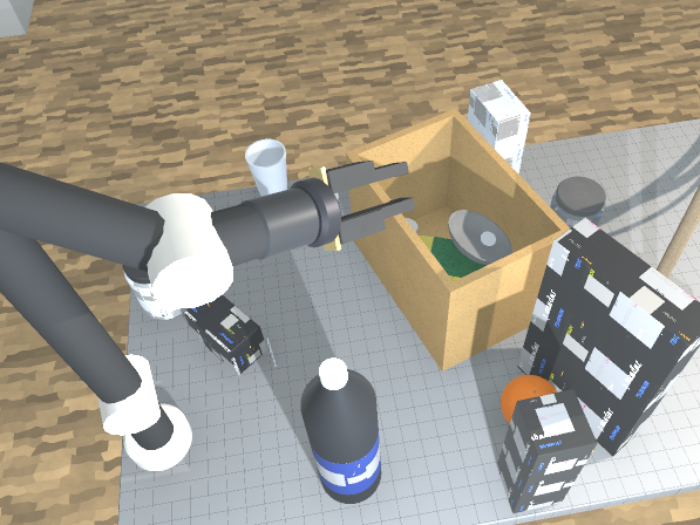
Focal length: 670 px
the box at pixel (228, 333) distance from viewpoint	1028 mm
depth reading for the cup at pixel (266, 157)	1262 mm
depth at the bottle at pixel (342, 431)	746 mm
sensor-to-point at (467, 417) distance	1001 mm
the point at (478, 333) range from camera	1010 mm
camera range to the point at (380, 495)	941 mm
